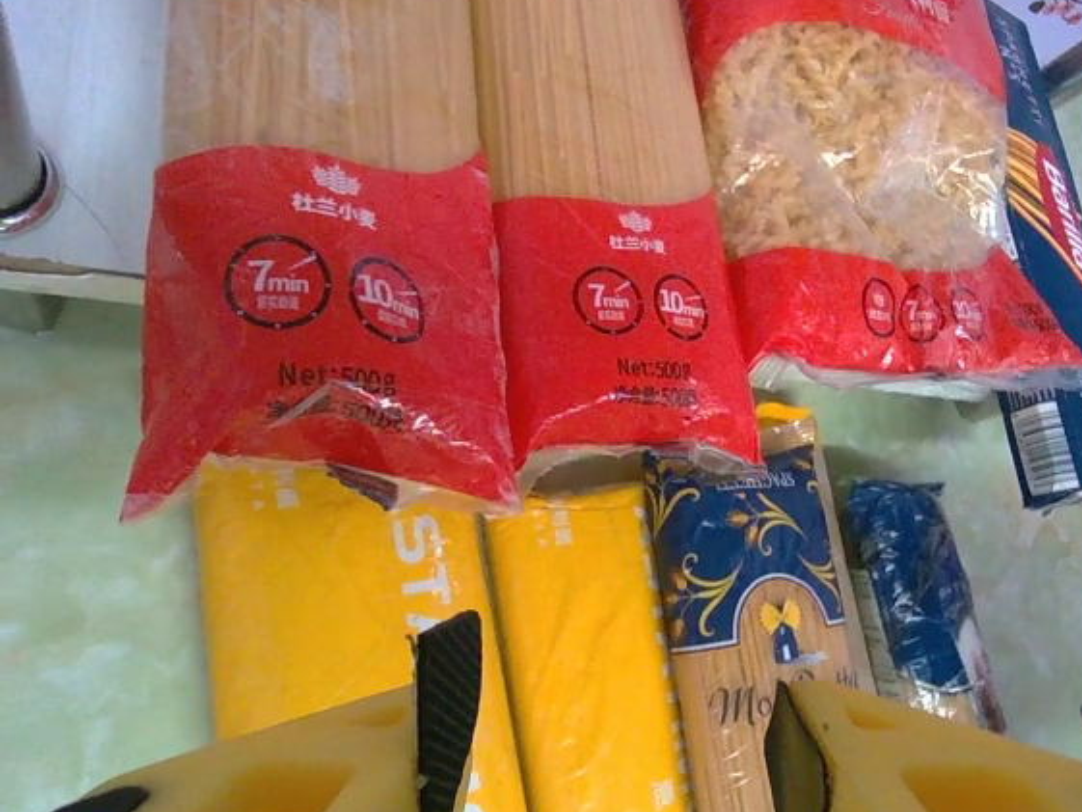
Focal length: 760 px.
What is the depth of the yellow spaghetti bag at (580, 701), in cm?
26.1
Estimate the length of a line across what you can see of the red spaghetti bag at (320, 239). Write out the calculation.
True size ≈ 8.2 cm
Edge pixels: (150, 245), (493, 233)
Size in the image = sqrt((493 - 150)^2 + (245 - 233)^2) = 343 px
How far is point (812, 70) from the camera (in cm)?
29.1
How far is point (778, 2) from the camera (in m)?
0.284
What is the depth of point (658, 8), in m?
0.266
